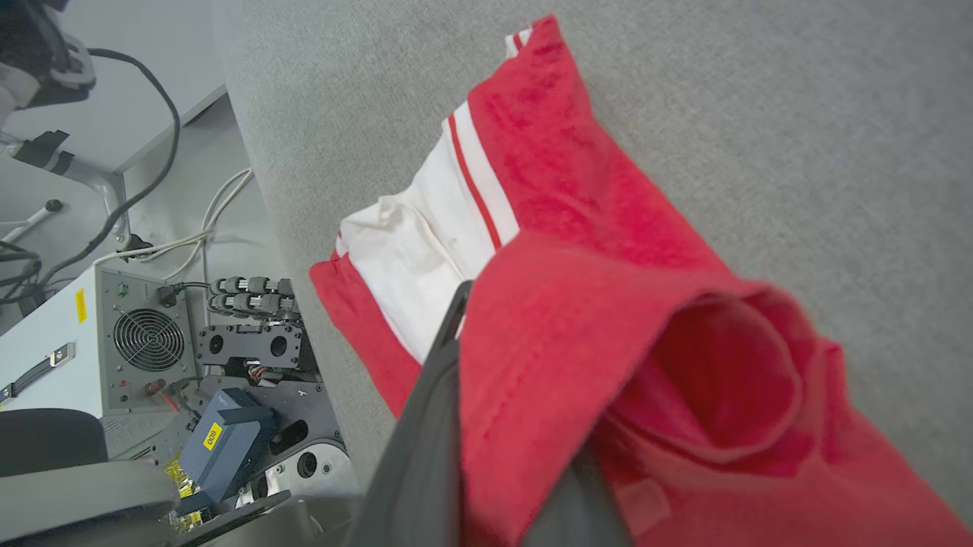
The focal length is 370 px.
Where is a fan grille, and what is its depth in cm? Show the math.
Position in the image: (148, 337)
Edges: (123, 314), (173, 365)
Span in the image = sqrt((173 - 123)^2 + (365 - 314)^2) = 71 px
Physical span ≈ 11.2 cm
Depth = focal length * physical span / span in the image = 370 * 11.2 / 71 = 58.4 cm
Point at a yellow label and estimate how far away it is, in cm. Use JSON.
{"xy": [212, 436], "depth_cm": 42.3}
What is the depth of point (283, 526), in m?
0.32
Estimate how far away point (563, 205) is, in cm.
15.1
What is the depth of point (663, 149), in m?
0.16
